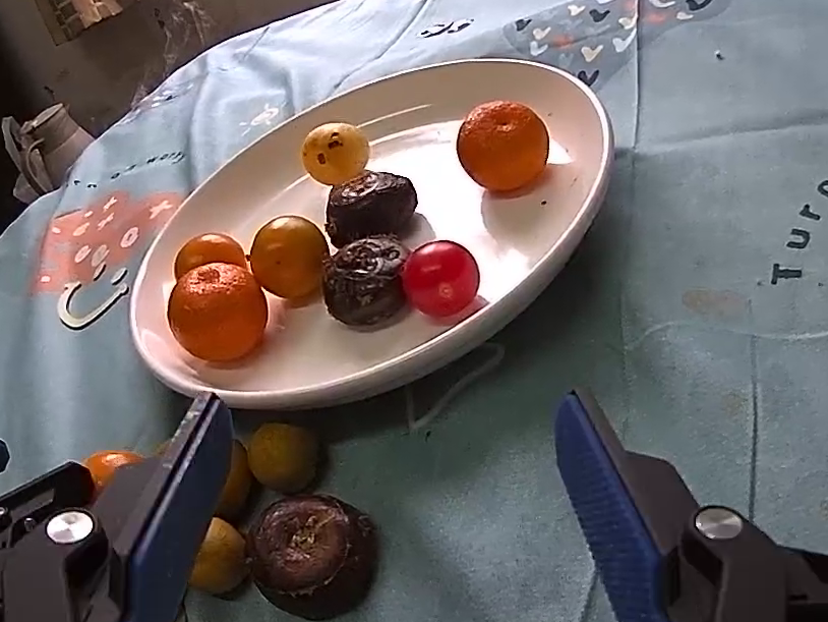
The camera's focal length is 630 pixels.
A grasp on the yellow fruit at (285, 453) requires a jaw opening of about 2.6 cm.
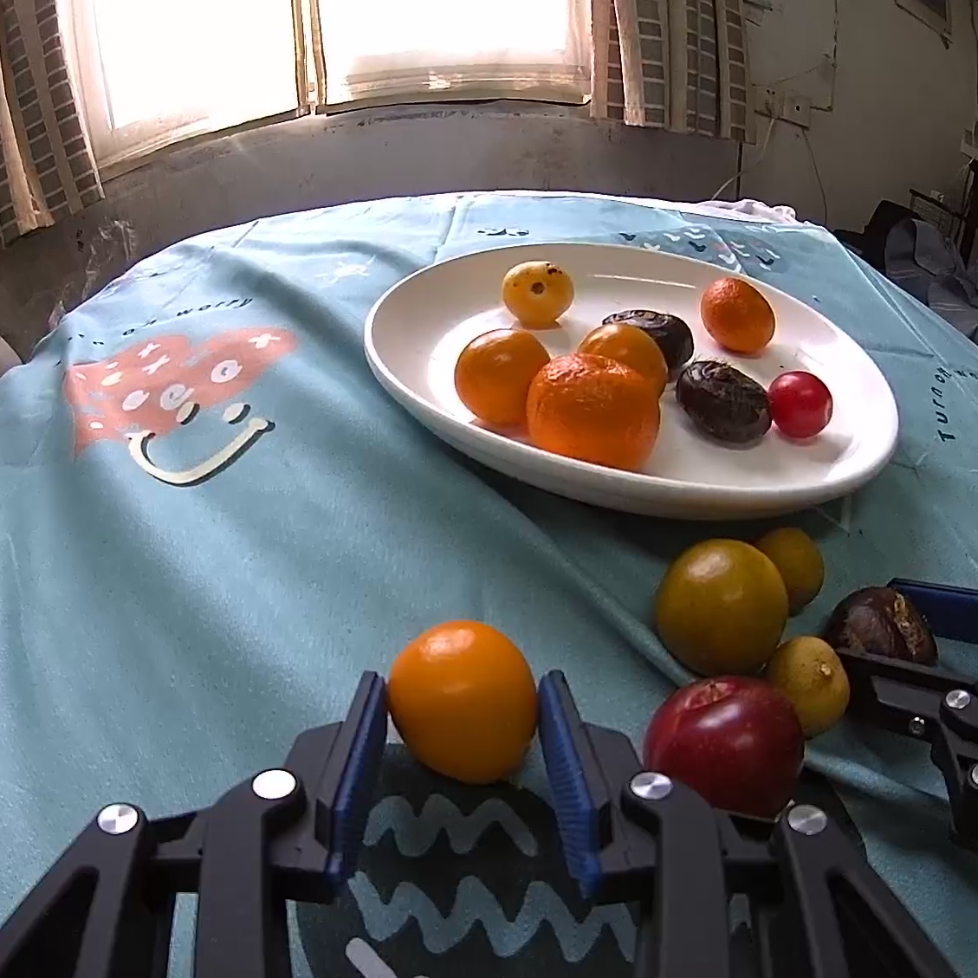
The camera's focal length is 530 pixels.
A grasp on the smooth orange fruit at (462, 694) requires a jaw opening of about 3.3 cm.
